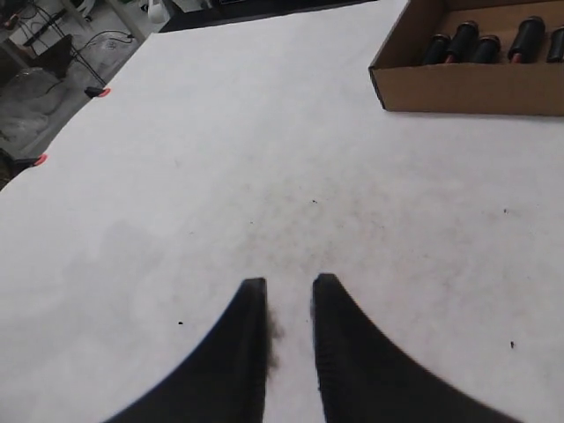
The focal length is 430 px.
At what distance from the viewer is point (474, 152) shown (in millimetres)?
327

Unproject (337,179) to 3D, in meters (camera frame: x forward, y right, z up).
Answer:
(0.372, 0.044, 0.012)

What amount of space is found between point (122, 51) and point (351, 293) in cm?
244.0

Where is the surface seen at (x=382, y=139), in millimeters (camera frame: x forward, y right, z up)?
(378, 85, 47)

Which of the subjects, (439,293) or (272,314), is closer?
(439,293)

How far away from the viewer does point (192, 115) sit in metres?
0.55

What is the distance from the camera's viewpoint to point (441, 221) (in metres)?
0.30

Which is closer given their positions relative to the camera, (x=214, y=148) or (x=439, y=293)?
(x=439, y=293)

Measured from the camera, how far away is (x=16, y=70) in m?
2.47

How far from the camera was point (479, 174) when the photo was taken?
1.027ft

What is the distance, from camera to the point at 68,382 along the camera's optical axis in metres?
0.36

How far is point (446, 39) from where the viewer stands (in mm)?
400

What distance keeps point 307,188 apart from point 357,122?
0.267 feet

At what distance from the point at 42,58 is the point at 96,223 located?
246.0 centimetres

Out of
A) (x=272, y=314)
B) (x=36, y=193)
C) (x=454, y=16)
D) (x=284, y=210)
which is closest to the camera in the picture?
(x=272, y=314)

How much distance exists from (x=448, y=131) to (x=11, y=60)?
2.78 meters

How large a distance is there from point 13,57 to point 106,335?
8.674 ft

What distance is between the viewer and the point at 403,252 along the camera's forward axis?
30.0 cm

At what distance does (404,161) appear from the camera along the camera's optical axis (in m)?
0.35

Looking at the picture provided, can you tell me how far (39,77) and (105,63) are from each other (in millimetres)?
380

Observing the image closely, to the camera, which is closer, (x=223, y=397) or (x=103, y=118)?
(x=223, y=397)

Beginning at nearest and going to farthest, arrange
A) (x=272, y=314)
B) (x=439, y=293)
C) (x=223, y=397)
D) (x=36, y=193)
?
(x=223, y=397) < (x=439, y=293) < (x=272, y=314) < (x=36, y=193)

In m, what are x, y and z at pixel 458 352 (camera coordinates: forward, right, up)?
(0.246, 0.098, -0.089)
